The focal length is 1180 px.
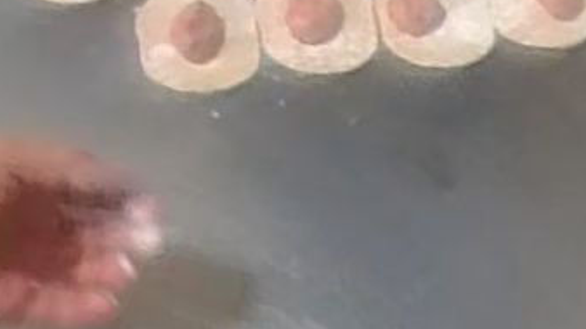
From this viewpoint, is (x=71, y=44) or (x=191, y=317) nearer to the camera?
(x=191, y=317)

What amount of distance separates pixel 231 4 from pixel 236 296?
0.207 m

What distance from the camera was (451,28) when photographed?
75.3 centimetres

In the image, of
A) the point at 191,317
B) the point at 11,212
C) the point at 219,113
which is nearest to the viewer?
the point at 11,212

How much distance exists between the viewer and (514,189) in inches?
27.09

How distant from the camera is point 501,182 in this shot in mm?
691

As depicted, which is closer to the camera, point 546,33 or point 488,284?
point 488,284

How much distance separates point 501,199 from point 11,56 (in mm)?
311

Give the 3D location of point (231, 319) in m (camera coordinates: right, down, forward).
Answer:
(-0.033, 0.084, 0.646)

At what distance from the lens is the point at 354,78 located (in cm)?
72.7

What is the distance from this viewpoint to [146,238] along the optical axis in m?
0.554

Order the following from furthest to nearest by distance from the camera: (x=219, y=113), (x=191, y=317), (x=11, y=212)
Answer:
1. (x=219, y=113)
2. (x=191, y=317)
3. (x=11, y=212)

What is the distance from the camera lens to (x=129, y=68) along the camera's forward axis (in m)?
0.732

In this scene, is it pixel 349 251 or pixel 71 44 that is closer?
pixel 349 251

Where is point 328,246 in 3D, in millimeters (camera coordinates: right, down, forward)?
(20, 46, 668)

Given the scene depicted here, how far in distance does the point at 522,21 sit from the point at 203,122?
219mm

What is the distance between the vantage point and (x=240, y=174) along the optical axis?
0.690 metres

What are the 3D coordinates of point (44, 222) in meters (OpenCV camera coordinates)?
(-0.111, 0.026, 0.544)

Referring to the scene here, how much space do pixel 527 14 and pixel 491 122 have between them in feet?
0.312

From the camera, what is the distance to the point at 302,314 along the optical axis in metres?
0.649

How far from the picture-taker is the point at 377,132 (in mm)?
706

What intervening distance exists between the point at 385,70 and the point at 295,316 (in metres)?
0.174

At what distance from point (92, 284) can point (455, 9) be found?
1.047ft
